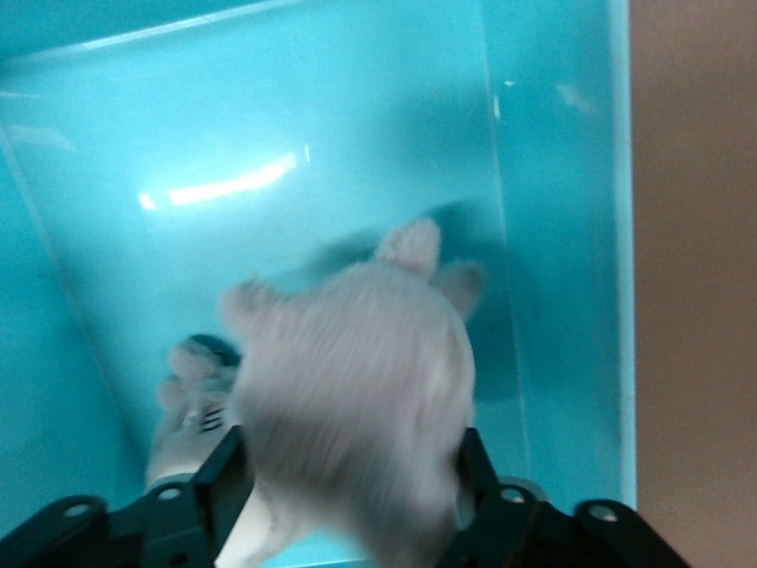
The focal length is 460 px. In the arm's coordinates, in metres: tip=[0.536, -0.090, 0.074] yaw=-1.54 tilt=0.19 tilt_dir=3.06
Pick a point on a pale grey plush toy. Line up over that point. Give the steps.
Pale grey plush toy: pixel (355, 379)
Going straight down, the gripper lands at: (353, 462)
Offset right in the picture ≈ 0.003 m
Offset up in the picture ≈ 0.039 m
Picture right, in the arm's axes = (cos(yaw), sin(yaw)) = (cos(-1.54), sin(-1.54)) = (0.031, -1.000)
Picture up, in the arm's axes = (-sin(yaw), cos(yaw)) = (1.000, 0.031)
Move = offset right × picture right + offset up × picture up = 0.003 × (0.031, -1.000) + 0.039 × (1.000, 0.031) = (0.039, -0.002) m
Target = tip + move = (0.536, -0.090) + (0.039, -0.002) = (0.575, -0.092) m
Length of the move = √(0.039² + (-0.002)²) = 0.039 m
Lined up before moving (within 0.02 m)? 0.039 ≥ 0.02, so no
